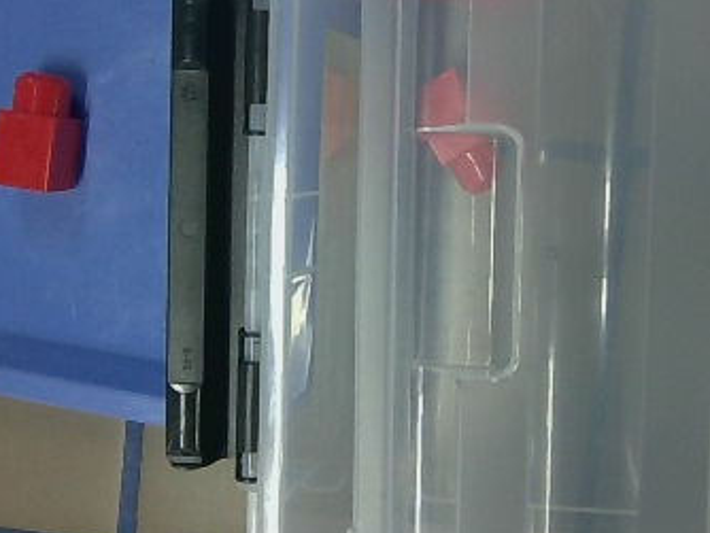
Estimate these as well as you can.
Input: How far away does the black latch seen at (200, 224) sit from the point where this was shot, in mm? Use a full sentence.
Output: The scene depth at the black latch seen at (200, 224) is 355 millimeters.
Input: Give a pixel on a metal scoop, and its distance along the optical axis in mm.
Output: The camera can't see the metal scoop from here.
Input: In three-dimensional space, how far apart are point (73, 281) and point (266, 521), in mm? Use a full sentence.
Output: As the crow flies, point (73, 281) to point (266, 521) is 226 millimeters.
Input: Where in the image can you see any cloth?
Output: The camera can't see the cloth from here.
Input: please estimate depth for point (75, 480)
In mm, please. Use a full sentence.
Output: The distance between the lens and point (75, 480) is 541 millimeters.
